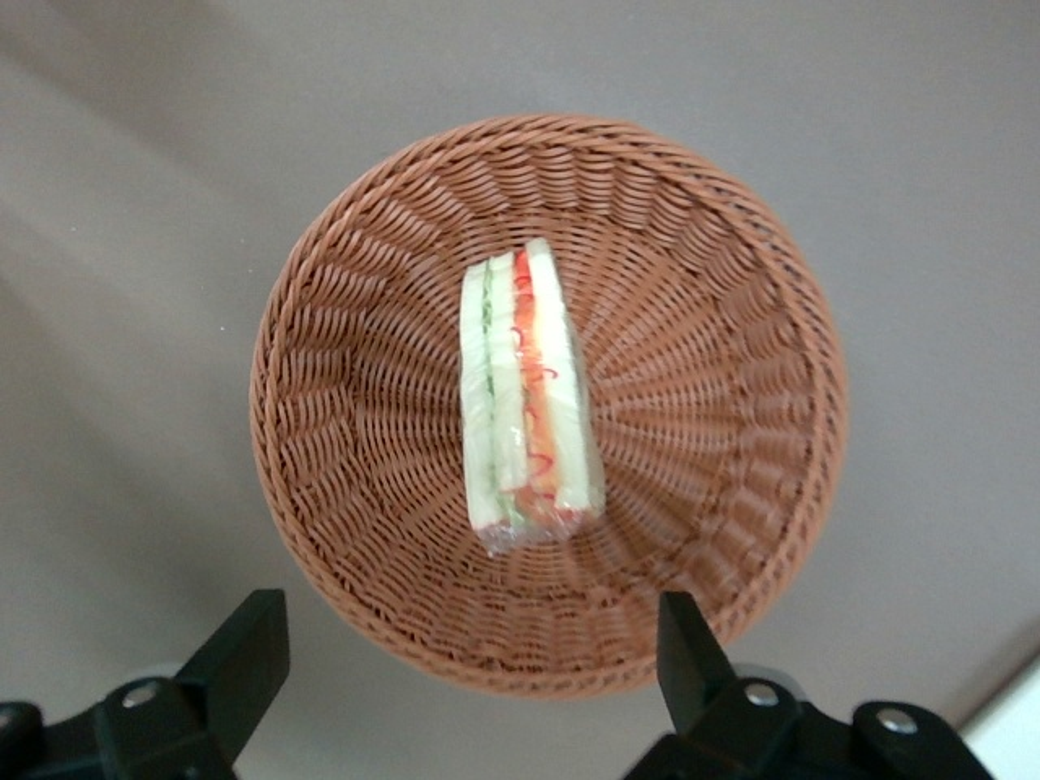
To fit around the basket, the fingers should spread 29.1 centimeters.
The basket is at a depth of 36.3 centimeters.
